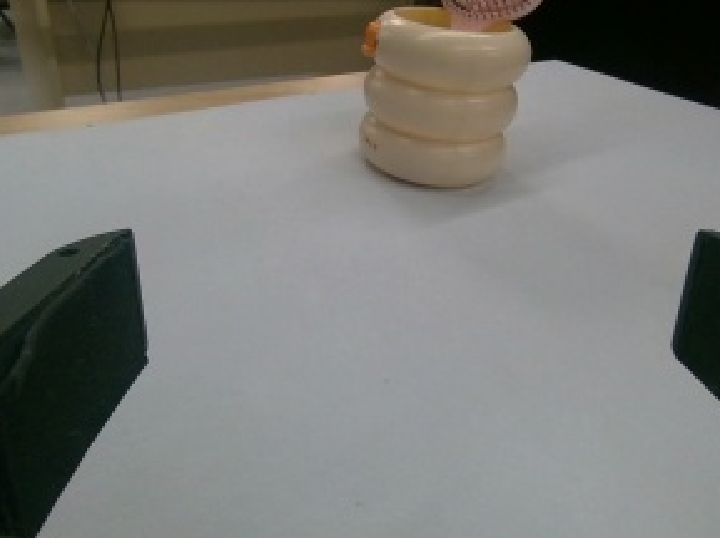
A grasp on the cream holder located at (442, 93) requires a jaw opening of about 0.10 m.
